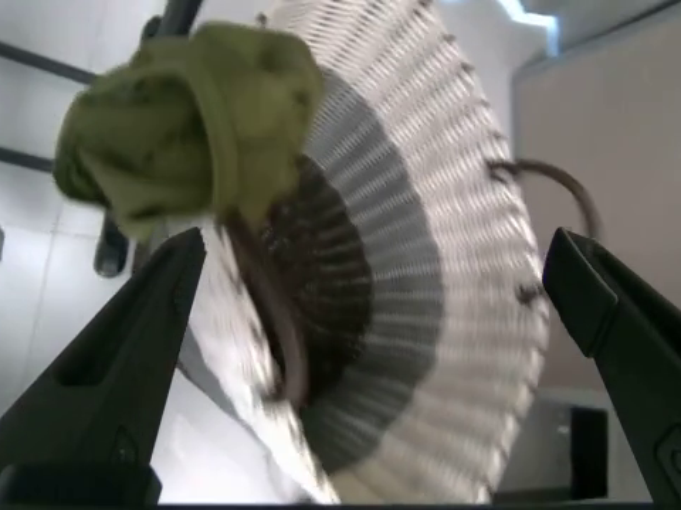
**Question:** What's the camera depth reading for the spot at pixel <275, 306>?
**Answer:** roughly 23.6 centimeters

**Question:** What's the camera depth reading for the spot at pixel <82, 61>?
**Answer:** roughly 67.7 centimeters

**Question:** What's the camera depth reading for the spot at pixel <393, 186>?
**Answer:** roughly 58.3 centimeters

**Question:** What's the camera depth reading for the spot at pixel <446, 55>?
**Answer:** roughly 43.7 centimeters

